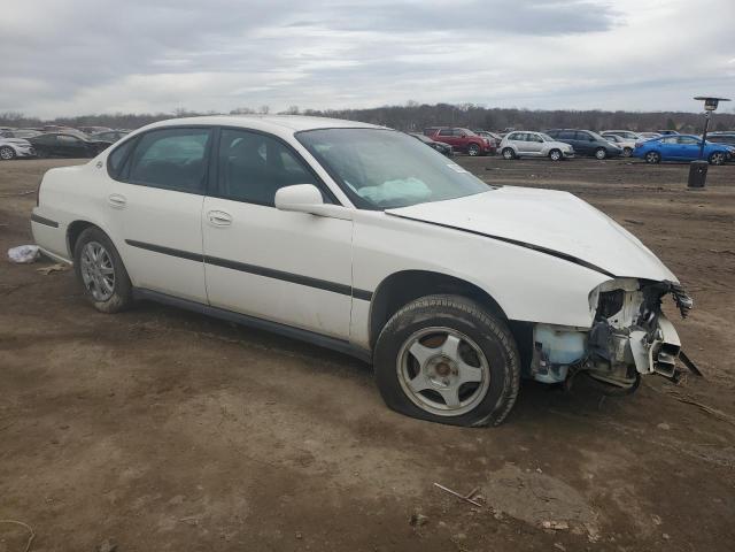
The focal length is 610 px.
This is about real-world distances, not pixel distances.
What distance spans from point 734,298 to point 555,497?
4.11 m

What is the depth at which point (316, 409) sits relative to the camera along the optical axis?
3.54 meters

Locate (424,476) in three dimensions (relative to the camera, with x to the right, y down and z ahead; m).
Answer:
(0.27, 0.94, 2.87)

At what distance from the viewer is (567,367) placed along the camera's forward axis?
3.13 metres

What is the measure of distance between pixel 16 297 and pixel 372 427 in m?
4.10

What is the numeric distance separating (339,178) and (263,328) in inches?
44.4

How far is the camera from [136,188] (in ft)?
15.1

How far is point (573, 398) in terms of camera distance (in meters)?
3.74

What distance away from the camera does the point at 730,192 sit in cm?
1483

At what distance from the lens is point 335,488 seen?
2.79 metres

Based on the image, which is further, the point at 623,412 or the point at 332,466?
the point at 623,412

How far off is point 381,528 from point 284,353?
199 centimetres

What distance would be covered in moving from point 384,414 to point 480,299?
33.4 inches

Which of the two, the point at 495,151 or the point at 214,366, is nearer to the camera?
the point at 214,366

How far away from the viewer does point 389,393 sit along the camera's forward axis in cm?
347

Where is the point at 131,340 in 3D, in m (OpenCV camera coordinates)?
(-1.76, 0.48, 4.57)

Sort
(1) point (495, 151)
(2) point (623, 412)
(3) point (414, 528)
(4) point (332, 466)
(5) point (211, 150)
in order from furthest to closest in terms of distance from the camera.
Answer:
(1) point (495, 151)
(5) point (211, 150)
(2) point (623, 412)
(4) point (332, 466)
(3) point (414, 528)

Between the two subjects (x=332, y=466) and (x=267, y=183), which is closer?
(x=332, y=466)

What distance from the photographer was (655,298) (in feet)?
11.4

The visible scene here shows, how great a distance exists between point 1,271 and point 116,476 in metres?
4.71

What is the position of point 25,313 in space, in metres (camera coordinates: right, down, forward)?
(-2.91, 0.32, 5.23)

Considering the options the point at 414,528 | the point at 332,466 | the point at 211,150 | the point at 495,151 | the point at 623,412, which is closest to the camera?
the point at 414,528

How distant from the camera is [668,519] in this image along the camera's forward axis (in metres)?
2.61
